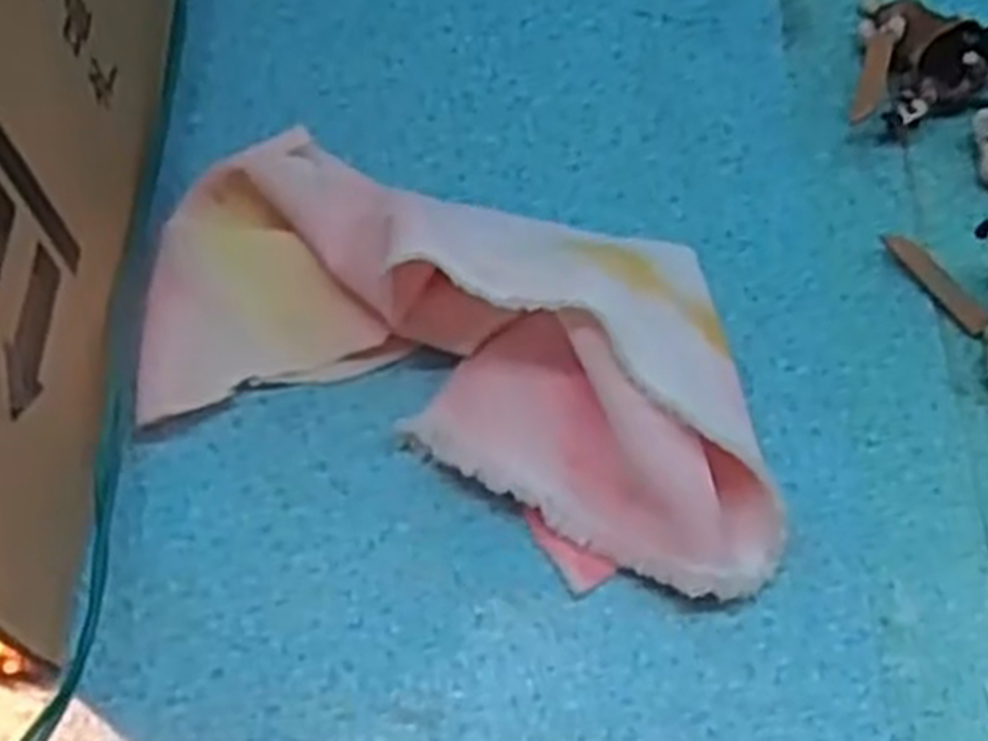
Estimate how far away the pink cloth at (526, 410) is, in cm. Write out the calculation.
Opposite edges: (146, 305), (782, 506)
Actual size ~ 20.0 cm
Size in pixels = sqrt((782 - 146)**2 + (506 - 305)**2) = 667 px
Focal length ~ 1270 px
Depth = focal length * actual size / size in pixels = 1270 * 20.0 / 667 = 38.1 cm
